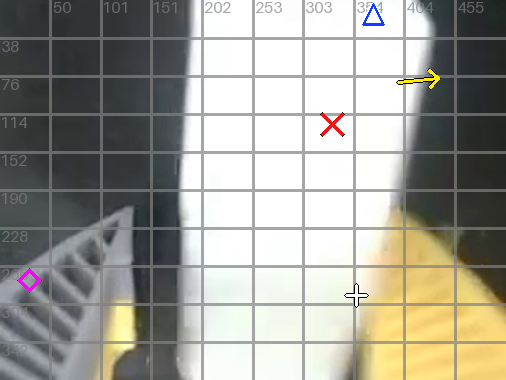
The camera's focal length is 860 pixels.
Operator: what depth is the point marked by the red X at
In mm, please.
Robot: 98 mm
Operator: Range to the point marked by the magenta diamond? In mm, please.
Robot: 107 mm
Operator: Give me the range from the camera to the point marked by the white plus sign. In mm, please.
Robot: 107 mm
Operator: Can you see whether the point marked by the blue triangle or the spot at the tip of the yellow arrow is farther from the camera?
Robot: the spot at the tip of the yellow arrow
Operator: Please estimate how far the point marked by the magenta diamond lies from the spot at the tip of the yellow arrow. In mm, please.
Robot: 62 mm
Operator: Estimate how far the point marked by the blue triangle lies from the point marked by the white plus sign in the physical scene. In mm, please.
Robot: 35 mm
